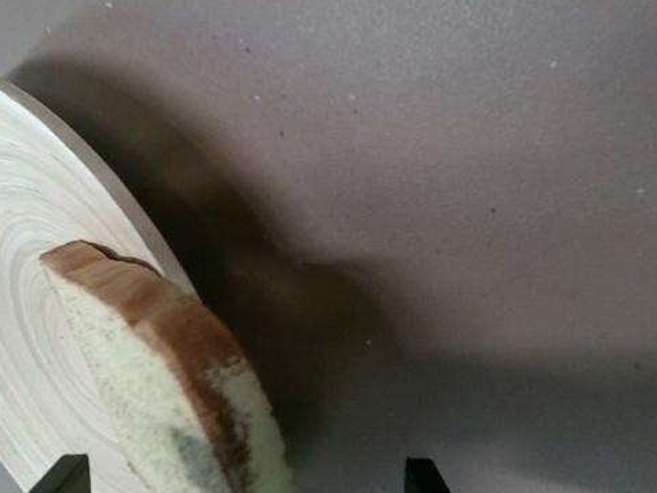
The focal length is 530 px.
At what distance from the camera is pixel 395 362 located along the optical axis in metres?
0.18

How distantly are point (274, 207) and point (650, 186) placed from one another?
0.11 meters

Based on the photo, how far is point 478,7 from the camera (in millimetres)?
127

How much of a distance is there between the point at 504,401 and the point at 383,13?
113 mm

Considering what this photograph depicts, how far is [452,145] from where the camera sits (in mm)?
141

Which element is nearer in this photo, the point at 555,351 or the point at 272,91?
the point at 555,351

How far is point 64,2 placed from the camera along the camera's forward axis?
0.20m

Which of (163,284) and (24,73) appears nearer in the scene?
(163,284)

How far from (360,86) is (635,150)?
0.07m

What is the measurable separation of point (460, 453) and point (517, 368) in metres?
0.04

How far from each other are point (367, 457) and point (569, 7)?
159 millimetres

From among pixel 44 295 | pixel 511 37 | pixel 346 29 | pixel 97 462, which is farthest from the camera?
pixel 97 462

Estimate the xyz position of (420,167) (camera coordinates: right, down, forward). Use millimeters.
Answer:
(25, -21, 148)

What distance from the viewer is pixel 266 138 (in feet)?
0.57

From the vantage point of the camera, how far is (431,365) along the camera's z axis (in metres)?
0.17

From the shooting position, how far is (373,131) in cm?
15.2

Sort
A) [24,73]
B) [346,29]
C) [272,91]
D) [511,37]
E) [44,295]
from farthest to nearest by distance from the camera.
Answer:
[44,295] → [24,73] → [272,91] → [346,29] → [511,37]

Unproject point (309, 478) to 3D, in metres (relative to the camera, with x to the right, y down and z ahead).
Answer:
(-0.008, 0.101, 0.225)

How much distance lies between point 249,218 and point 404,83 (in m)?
0.07

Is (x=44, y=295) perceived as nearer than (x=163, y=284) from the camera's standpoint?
No

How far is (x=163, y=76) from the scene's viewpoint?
190 millimetres

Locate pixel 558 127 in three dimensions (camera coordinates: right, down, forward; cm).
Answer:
(5.2, -2.7, 12.6)

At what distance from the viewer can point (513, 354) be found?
0.15 meters
